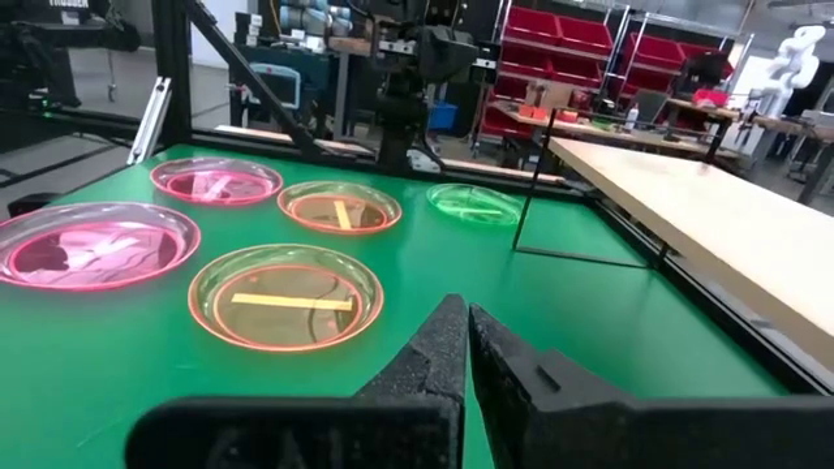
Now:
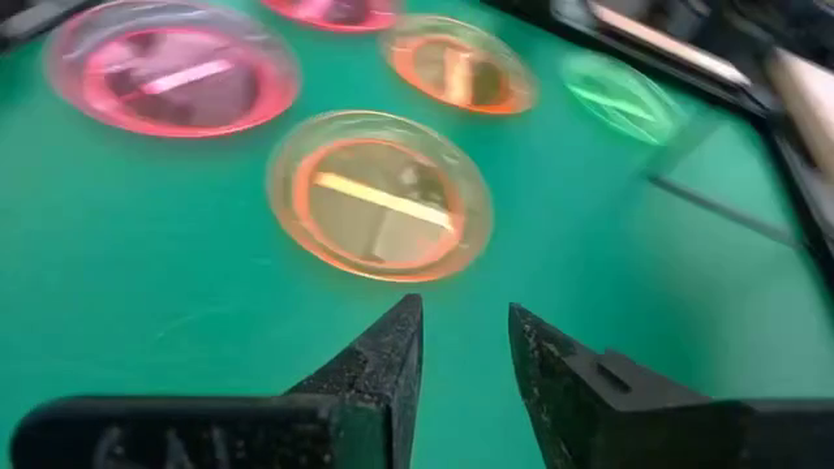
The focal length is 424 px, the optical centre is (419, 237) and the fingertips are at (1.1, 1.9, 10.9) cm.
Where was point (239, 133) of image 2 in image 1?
[154, 280]
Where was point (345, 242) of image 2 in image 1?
[263, 338]
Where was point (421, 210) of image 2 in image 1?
[326, 303]
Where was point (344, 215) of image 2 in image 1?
[258, 319]
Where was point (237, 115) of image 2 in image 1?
[152, 268]
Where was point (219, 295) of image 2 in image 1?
[146, 398]
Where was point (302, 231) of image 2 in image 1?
[223, 336]
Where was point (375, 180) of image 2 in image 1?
[282, 290]
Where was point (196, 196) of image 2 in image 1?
[117, 329]
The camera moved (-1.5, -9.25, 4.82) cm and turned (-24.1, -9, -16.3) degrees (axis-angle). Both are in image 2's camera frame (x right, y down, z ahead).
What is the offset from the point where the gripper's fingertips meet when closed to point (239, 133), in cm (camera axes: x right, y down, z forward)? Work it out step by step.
In image 1: (154, 280)
Lens distortion: small
Corrected for the turn = (154, 280) rotated by (24.1, 9, 16.3) degrees = (246, 34)
Disparity in y = 34 - 133 = -99 px
Pixels from centre = 34 - 237 = -203 px
Depth = (focal length * move down - pixels from centre * move ahead) / disparity = (424 * (-9.25) - (-203) * 4.82) / (-99) = (-3922 - (-978.46)) / (-99) = -2943.54 / (-99) = 29.7 cm
Right of the camera ≈ -12.8 cm
Down from the camera ≈ -7.3 cm
Offset = (right, down, depth) - fingertips = (-12.8, -7.3, 29.7) - (1.1, 1.9, 10.9) = (-13.9, -9.2, 18.8) cm
Would closing now pinch that exact spot? no
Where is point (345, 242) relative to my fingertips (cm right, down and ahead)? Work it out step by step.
In image 1: (263, 338)
Lens distortion: small
Corrected for the turn = (263, 338) rotated by (24.1, 9, 16.3) degrees = (338, 121)
Disparity in y = 121 - 242 = -121 px
Pixels from centre = 121 - 237 = -116 px
Depth = (focal length * move down - pixels from centre * move ahead) / disparity = (424 * (-9.25) - (-116) * 4.82) / (-121) = (-3922 - (-559.12)) / (-121) = -3362.88 / (-121) = 27.8 cm
Right of the camera = (x - centre x) * depth / focal length = (345 - 419) * 27.8 / 424 = -4.9 cm
Down from the camera = (y - centre y) * depth / focal length = (242 - 237) * 27.8 / 424 = 0.3 cm
Offset = (right, down, depth) - fingertips = (-4.9, 0.3, 27.8) - (1.1, 1.9, 10.9) = (-6.0, -1.6, 16.9) cm
Would closing now pinch that exact spot? no
